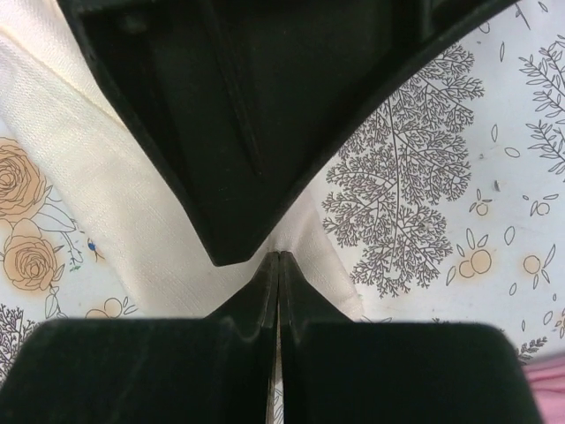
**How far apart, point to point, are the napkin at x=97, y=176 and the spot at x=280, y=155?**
4.2 inches.

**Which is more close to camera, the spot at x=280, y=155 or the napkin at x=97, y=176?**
The spot at x=280, y=155.

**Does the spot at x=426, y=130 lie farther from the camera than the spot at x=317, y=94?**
Yes.

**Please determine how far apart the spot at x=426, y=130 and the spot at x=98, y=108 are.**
6.0 inches.

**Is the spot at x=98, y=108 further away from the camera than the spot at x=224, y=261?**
Yes.

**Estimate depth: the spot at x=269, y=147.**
3.7 inches.

